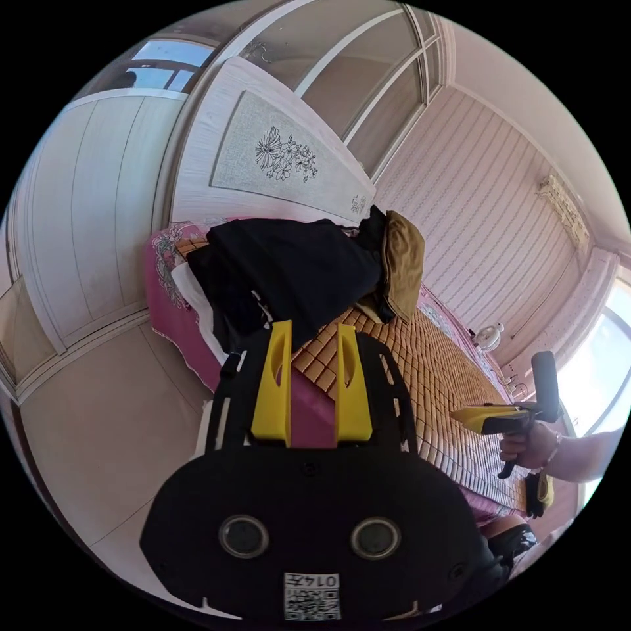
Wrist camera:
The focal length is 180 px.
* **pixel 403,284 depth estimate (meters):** 0.539
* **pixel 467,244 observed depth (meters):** 1.458
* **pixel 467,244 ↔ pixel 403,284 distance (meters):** 1.747
